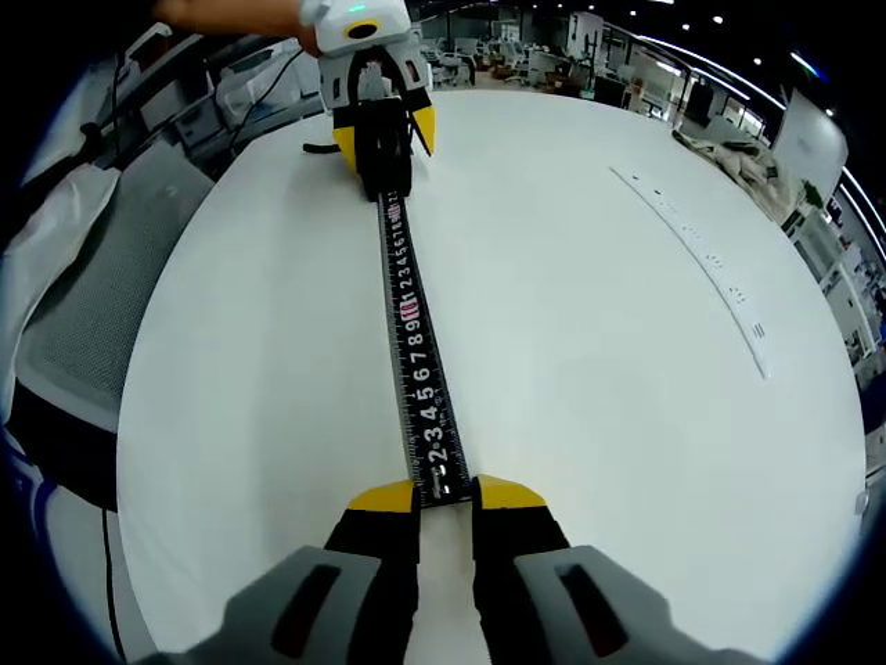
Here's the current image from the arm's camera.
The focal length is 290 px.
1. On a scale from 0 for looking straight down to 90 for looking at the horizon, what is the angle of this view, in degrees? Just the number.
31
